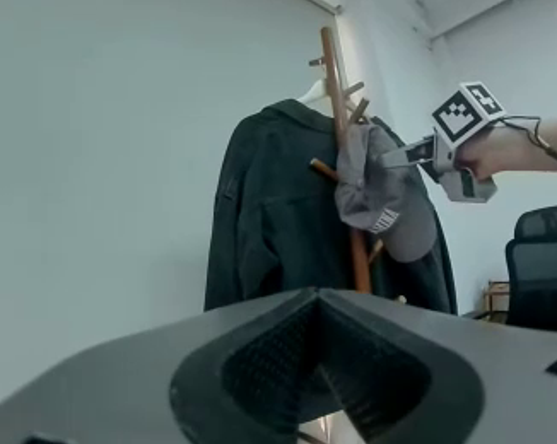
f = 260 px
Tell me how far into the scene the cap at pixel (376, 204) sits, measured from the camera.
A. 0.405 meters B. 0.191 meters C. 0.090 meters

A

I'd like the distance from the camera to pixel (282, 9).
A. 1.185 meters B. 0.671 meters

A

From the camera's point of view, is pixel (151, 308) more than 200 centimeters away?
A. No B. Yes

A

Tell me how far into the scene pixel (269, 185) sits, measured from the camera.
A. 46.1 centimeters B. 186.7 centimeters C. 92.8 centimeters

A

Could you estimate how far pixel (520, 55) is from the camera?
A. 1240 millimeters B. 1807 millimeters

A

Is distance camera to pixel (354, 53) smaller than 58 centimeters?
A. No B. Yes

A

